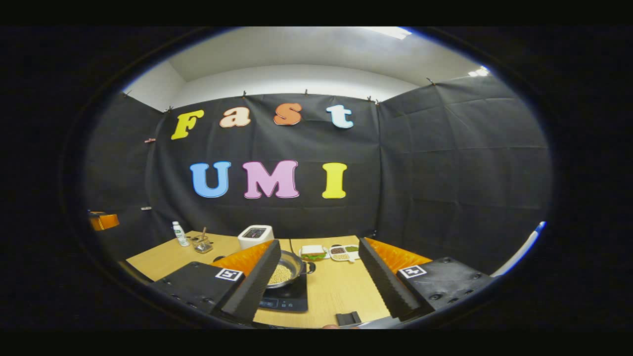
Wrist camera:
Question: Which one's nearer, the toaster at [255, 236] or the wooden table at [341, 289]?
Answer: The wooden table

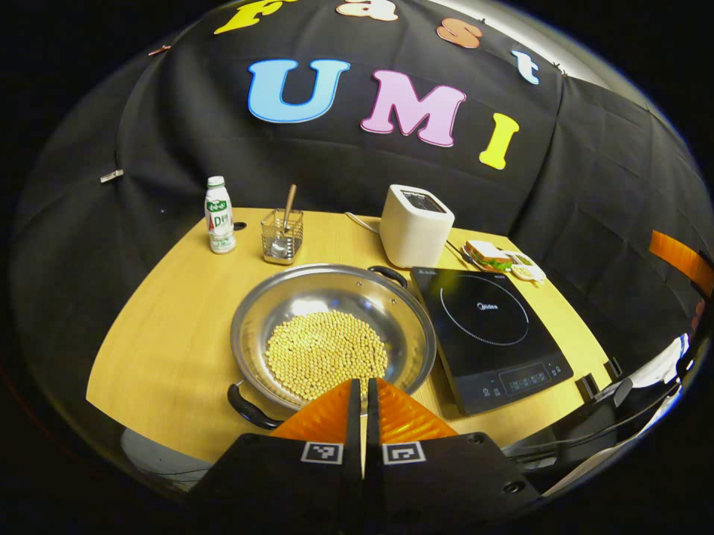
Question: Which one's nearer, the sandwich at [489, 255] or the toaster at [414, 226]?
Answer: The toaster

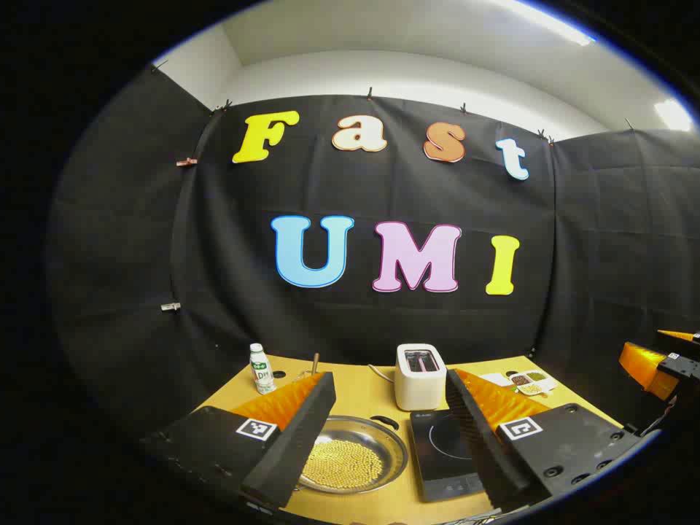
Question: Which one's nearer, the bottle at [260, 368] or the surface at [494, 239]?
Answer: The bottle at [260, 368]

